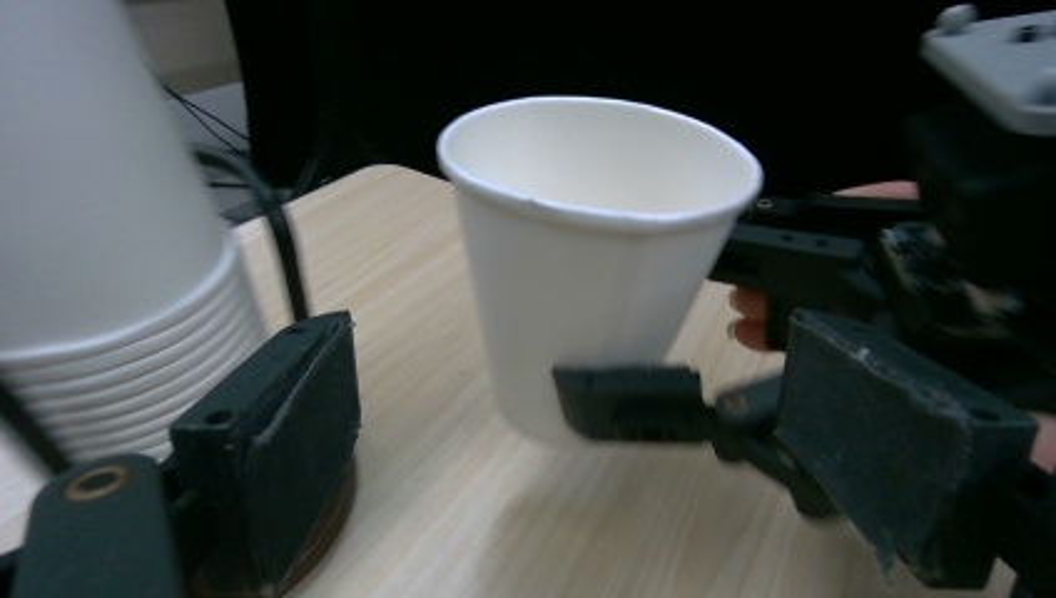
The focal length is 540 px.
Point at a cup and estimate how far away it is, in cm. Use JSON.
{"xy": [606, 188], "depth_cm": 17.9}
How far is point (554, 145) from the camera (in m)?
0.176
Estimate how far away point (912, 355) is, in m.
0.077
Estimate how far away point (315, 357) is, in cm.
8.2
